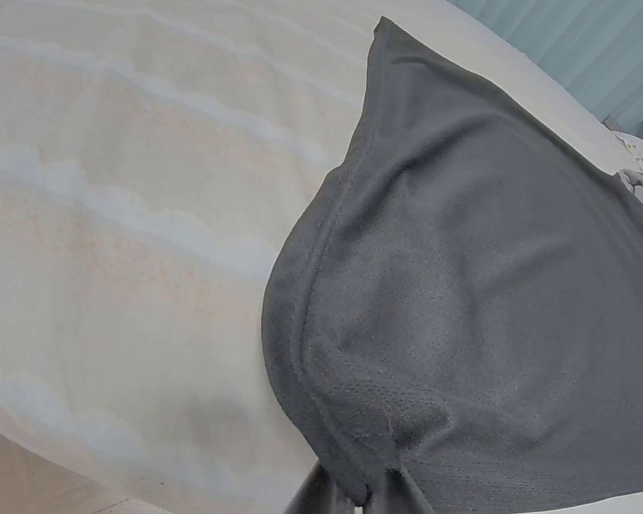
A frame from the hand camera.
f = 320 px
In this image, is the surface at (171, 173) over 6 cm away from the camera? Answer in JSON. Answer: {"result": true}
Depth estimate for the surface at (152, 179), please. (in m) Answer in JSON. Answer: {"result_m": 0.127}
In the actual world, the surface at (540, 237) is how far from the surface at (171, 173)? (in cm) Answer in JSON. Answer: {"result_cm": 22.2}
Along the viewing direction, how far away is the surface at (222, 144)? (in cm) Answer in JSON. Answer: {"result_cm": 15.0}
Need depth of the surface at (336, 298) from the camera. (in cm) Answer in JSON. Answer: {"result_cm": 11.8}
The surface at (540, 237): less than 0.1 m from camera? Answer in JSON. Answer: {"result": false}
